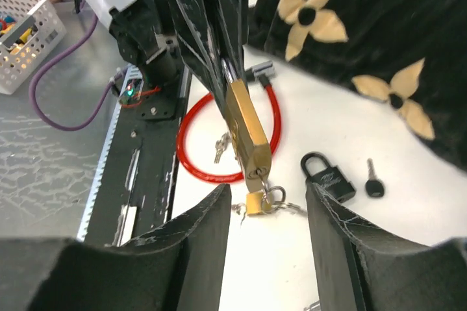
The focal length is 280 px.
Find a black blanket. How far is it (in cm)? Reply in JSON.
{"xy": [446, 58], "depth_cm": 34.8}
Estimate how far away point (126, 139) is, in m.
0.473
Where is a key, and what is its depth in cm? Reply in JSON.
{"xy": [373, 184], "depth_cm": 40.2}
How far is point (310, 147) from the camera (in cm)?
44.7
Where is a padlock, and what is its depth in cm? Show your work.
Location: (331, 180)
Endpoints: (302, 158), (350, 198)
Apparent span = √((350 − 302)² + (198 − 158)²) = 62 px
Physical span ≈ 9.2 cm
Distance from the camera = focal length × physical span ÷ apparent span = 280 × 9.2 ÷ 62 = 41.5 cm
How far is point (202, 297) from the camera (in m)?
0.084
